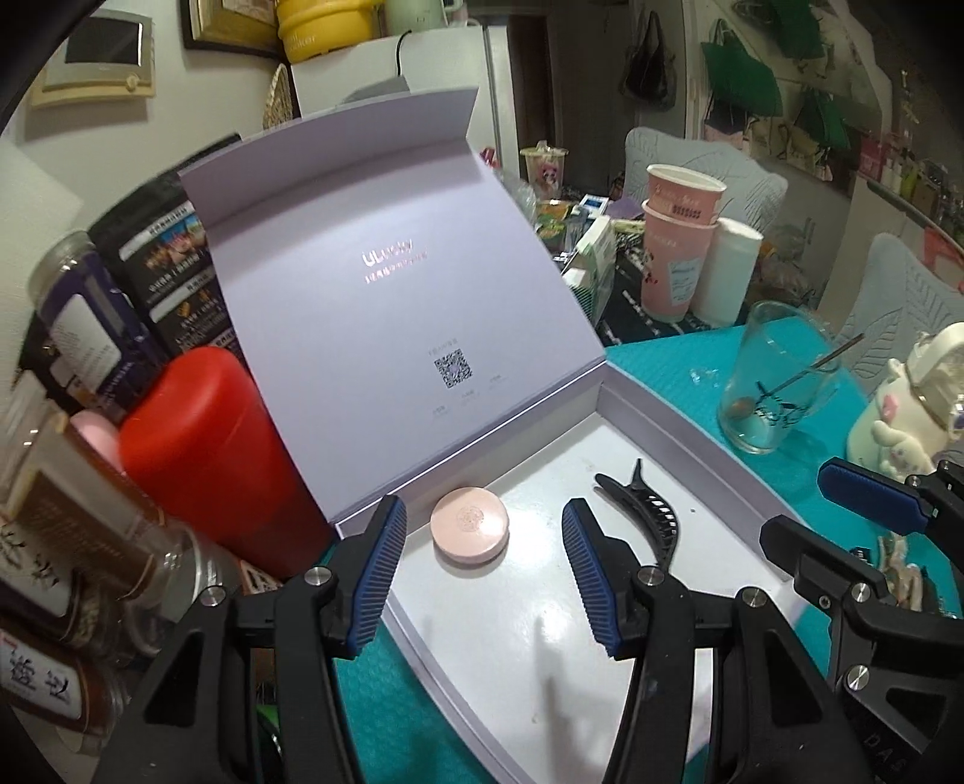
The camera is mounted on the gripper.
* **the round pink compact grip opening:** 4.9 centimetres
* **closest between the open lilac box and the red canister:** the red canister
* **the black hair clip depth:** 21.9 centimetres
